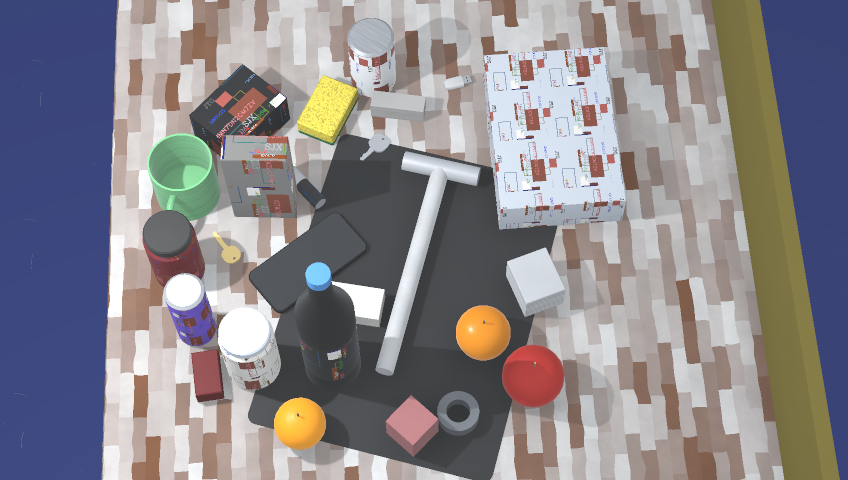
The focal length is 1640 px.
1. Is the mug at pixel (x=184, y=175) less than 4 ft from the camera? Reply YES or NO.
NO.
2. how far away is the spot at (x=418, y=419) from the camera in this shot
Measure in feet.
Approx. 7.0 ft.
3. What's the z-distance of the key at pixel (x=376, y=145) from the camera (feet)?
Approx. 7.8 ft.
4. Tell me the distance from the camera to the box at pixel (x=259, y=176). Measure in feet.
Approx. 7.2 ft.
5. In this image, is the bottle at pixel (x=327, y=331) over 4 ft away from the camera? Reply YES or NO.
YES.
6. The spot at (x=599, y=222) — depth (feet)?
Approx. 7.6 ft.
